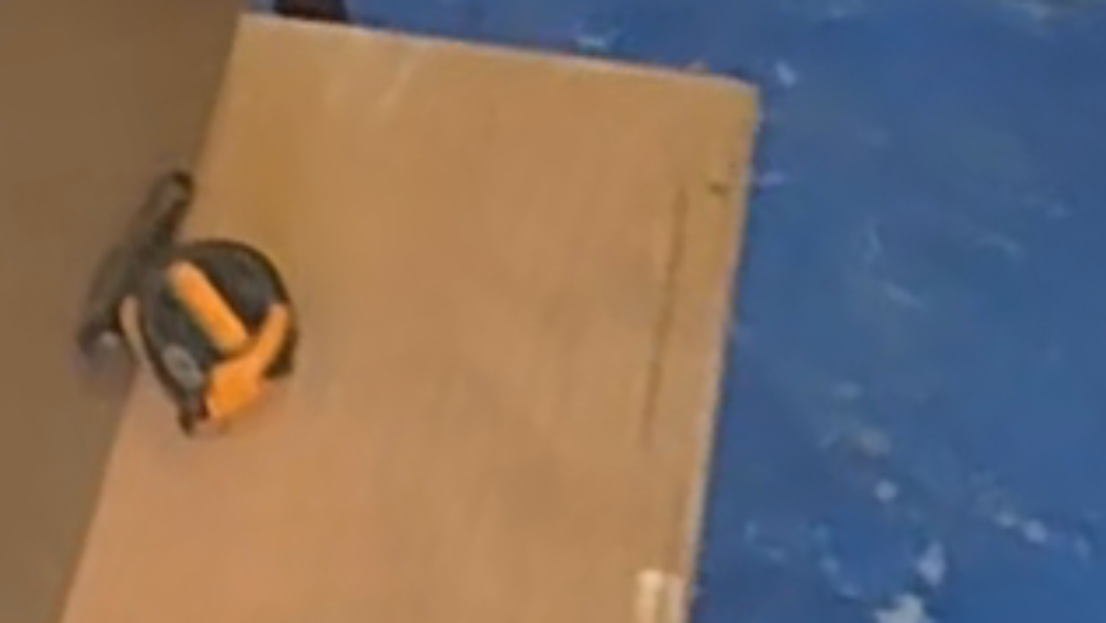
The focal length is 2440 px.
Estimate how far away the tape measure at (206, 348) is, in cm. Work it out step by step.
Edges: (156, 258), (260, 401)
Actual size: about 6.6 cm
Size in pixels = sqrt((260 - 156)^2 + (401 - 258)^2) = 177 px
Depth = focal length * actual size / size in pixels = 2440 * 6.6 / 177 = 91.0 cm
